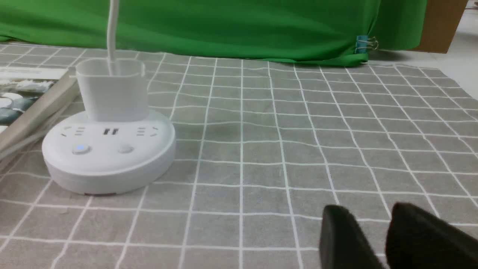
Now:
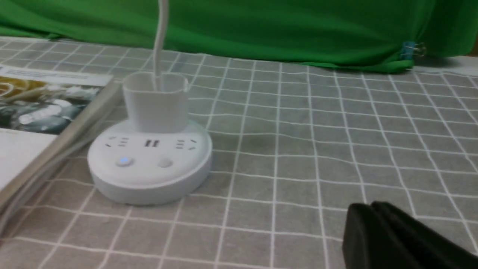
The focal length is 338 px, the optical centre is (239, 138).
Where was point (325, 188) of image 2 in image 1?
[291, 170]
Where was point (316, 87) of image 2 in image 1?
[278, 80]
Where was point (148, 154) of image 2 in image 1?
[107, 141]
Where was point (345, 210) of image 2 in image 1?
[312, 189]
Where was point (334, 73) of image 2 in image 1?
[293, 68]
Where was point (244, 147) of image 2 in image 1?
[208, 136]
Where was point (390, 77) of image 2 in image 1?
[346, 70]
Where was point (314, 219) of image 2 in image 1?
[282, 199]
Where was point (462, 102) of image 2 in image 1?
[416, 89]
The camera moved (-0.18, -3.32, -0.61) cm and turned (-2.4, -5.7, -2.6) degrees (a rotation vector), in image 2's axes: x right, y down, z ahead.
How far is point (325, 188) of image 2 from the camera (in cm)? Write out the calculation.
Match in image 1: (291, 170)
Lens distortion: small
Corrected for the turn = (291, 170) rotated by (2.4, 5.7, 2.6) degrees = (325, 159)
Parallax in y = 159 − 188 = -29 px
Pixels from centre = 159 − 138 = 21 px
Depth = (focal length × move down − pixels from centre × move ahead) / parallax = (338 × (-3.32) − 21 × (-0.61)) / (-29) = (-1122.16 − (-12.81)) / (-29) = -1109.35 / (-29) = 38.3 cm
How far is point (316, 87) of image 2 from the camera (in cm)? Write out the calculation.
Match in image 1: (278, 80)
Lens distortion: small
Corrected for the turn = (278, 80) rotated by (2.4, 5.7, 2.6) degrees = (316, 67)
Parallax in y = 67 − 87 = -20 px
Pixels from centre = 67 − 138 = -71 px
Depth = (focal length × move down − pixels from centre × move ahead) / parallax = (338 × (-3.32) − (-71) × (-0.61)) / (-20) = (-1122.16 − 43.31) / (-20) = -1165.47 / (-20) = 58.3 cm
